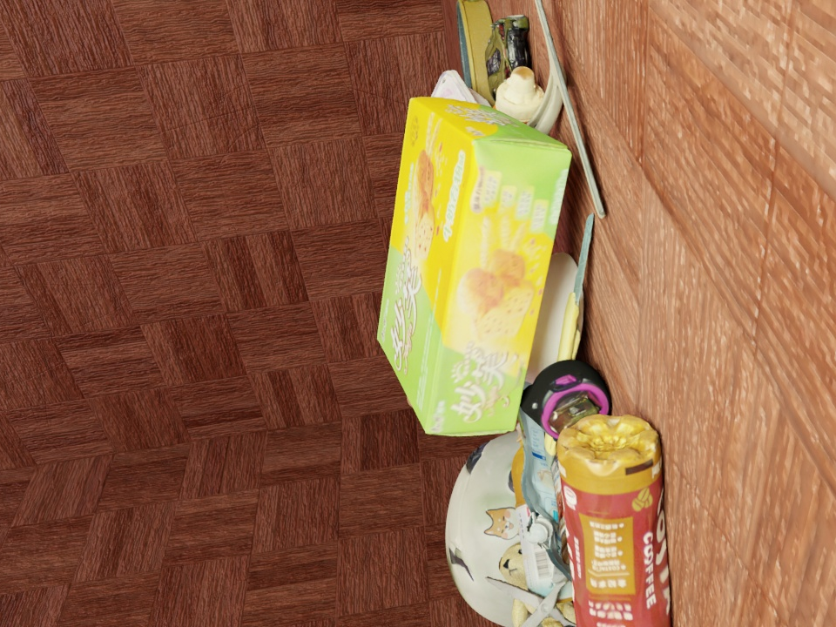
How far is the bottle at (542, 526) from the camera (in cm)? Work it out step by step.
Opposite edges: (522, 424), (550, 597)
Actual span: about 18.6 cm
Span in the image = sqrt((550 - 522)^2 + (597 - 424)^2) = 175 px
Focal length: about 800 px
Distance = focal length * actual span / span in the image = 800 * 18.6 / 175 = 85.0 cm
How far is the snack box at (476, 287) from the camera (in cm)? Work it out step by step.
Opposite edges: (489, 106), (438, 434)
Actual span: about 24.3 cm
Span in the image = sqrt((489 - 438)^2 + (434 - 106)^2) = 332 px
Distance = focal length * actual span / span in the image = 800 * 24.3 / 332 = 58.6 cm
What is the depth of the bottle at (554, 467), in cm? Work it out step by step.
Opposite edges: (559, 381), (555, 546)
Actual span: about 14.0 cm
Span in the image = sqrt((559 - 555)^2 + (546 - 381)^2) = 165 px
Distance = focal length * actual span / span in the image = 800 * 14.0 / 165 = 67.9 cm
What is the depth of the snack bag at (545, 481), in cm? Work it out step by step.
Opposite edges: (521, 404), (569, 580)
Actual span: about 17.0 cm
Span in the image = sqrt((569 - 521)^2 + (580 - 404)^2) = 182 px
Distance = focal length * actual span / span in the image = 800 * 17.0 / 182 = 74.7 cm
